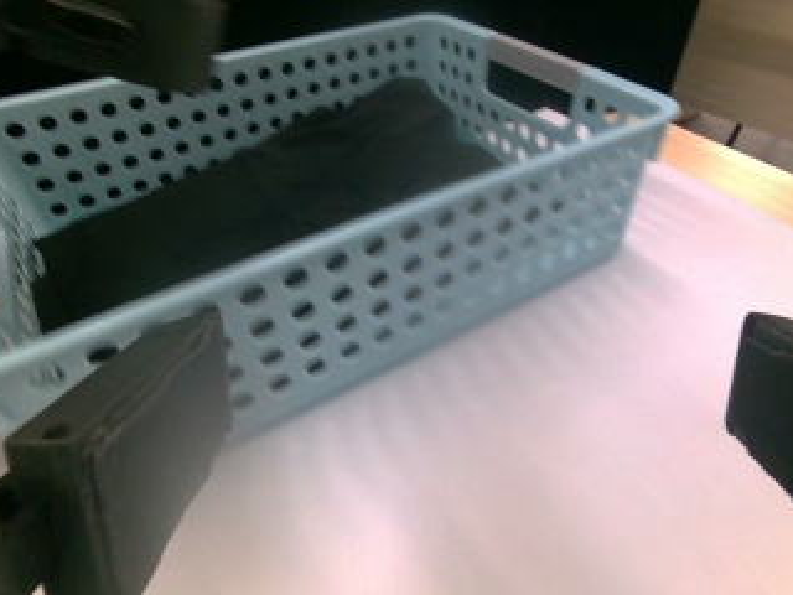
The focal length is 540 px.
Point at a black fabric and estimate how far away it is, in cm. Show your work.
Pixel: (358, 157)
Edges: (48, 270), (452, 121)
Size in pixels = sqrt((452 - 48)**2 + (270 - 121)**2) = 431 px
Physical size ~ 23.7 cm
Depth = focal length * physical size / size in pixels = 540 * 23.7 / 431 = 29.7 cm
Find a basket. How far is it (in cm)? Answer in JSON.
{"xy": [338, 303], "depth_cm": 19.7}
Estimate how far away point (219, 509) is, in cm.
19.3
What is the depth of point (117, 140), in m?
0.313
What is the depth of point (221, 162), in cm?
32.4
